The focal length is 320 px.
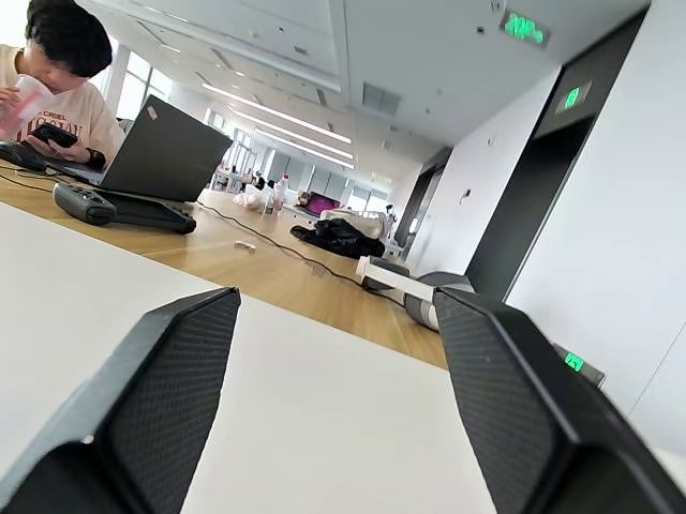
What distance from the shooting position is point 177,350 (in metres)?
0.067

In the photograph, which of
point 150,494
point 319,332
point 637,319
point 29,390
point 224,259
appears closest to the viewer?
point 150,494

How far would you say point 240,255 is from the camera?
2.030 ft

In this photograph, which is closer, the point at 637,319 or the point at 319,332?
the point at 319,332

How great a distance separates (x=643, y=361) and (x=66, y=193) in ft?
5.107

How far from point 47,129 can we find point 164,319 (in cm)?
108.1

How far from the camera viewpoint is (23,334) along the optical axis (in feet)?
0.703

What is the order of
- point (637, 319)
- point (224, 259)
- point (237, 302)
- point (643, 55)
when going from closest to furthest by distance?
point (237, 302) < point (224, 259) < point (637, 319) < point (643, 55)

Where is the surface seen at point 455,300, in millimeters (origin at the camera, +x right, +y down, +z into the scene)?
(31, 6, 88)

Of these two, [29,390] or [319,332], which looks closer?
[29,390]

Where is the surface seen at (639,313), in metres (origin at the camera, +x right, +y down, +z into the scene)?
(1.043, 0.126, 1.132)

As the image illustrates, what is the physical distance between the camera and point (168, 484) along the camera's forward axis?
6.5cm

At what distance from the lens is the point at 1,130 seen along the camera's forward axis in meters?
0.798

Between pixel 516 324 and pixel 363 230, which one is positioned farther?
pixel 363 230

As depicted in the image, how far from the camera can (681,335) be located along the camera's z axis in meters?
0.977

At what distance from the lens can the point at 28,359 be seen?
196 mm

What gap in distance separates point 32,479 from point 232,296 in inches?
2.33

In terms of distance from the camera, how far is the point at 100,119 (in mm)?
1008

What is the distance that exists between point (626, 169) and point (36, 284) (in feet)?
6.446

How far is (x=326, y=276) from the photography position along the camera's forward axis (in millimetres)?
700

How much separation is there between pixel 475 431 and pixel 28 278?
364 mm

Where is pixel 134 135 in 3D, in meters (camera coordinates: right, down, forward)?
(-0.437, -0.301, 0.691)

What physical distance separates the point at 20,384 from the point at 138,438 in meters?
0.189
